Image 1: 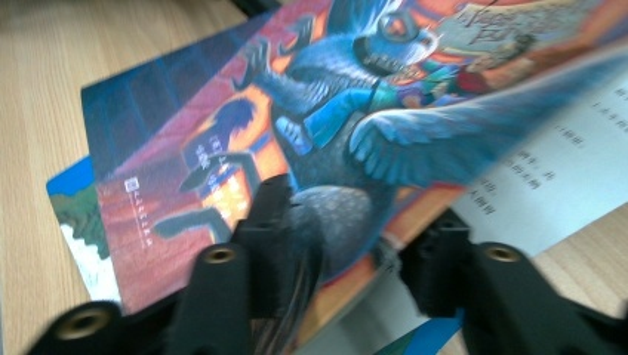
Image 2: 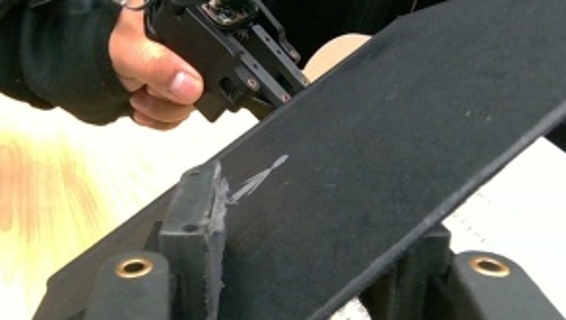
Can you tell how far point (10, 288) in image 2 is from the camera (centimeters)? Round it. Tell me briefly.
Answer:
Estimated at 27 centimetres.
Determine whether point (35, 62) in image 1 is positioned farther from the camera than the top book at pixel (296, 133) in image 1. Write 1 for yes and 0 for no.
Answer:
1
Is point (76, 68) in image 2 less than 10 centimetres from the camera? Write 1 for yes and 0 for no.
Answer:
0
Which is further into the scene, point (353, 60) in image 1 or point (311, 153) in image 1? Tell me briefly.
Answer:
That would be point (353, 60) in image 1.
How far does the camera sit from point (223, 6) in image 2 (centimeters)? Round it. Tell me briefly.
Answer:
Its depth is about 22 centimetres.
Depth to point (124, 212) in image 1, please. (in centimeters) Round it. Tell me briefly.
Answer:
About 11 centimetres from the camera.
